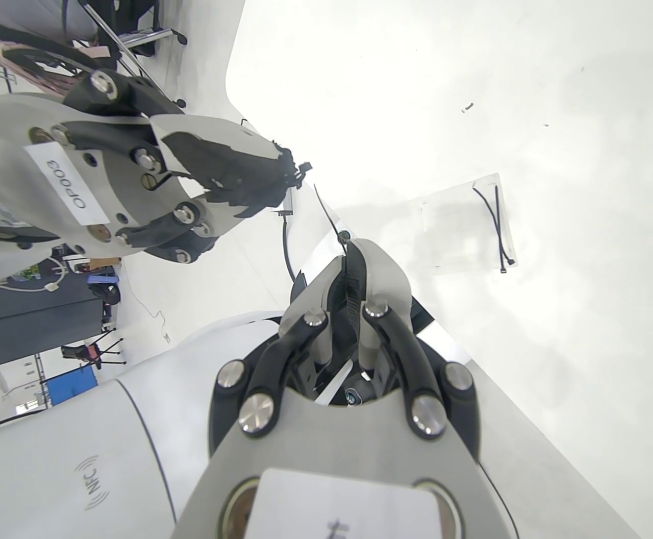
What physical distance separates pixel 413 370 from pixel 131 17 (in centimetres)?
285.8

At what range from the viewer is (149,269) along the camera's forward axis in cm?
295.9

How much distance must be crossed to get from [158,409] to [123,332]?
18.247 feet

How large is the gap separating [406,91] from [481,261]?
0.233 meters

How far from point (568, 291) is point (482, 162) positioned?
0.523 feet

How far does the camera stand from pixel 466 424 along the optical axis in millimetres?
61

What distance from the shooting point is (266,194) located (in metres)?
0.096

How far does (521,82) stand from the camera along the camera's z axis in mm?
228

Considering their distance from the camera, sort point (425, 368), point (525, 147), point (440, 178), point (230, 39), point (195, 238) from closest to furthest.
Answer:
point (425, 368) < point (195, 238) < point (525, 147) < point (440, 178) < point (230, 39)

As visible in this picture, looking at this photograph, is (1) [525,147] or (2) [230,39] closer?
(1) [525,147]

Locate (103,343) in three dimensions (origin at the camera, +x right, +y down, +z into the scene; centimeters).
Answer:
(-446.1, 168.3, 417.5)

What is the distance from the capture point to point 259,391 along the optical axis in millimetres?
62

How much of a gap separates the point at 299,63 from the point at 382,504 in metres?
0.498

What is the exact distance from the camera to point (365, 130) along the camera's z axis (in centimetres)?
32.8

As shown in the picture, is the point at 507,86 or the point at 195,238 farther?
the point at 507,86

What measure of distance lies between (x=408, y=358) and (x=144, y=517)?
1.021ft

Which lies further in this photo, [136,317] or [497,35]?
[136,317]

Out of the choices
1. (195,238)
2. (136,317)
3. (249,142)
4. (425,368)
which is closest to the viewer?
(425,368)

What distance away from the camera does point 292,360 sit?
2.90 inches

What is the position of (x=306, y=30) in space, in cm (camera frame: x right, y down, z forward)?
(-6.3, -35.1, 36.1)

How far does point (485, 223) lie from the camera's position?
0.856 feet

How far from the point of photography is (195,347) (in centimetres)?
31.2

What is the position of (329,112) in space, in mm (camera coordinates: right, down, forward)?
(-27, -221, 358)
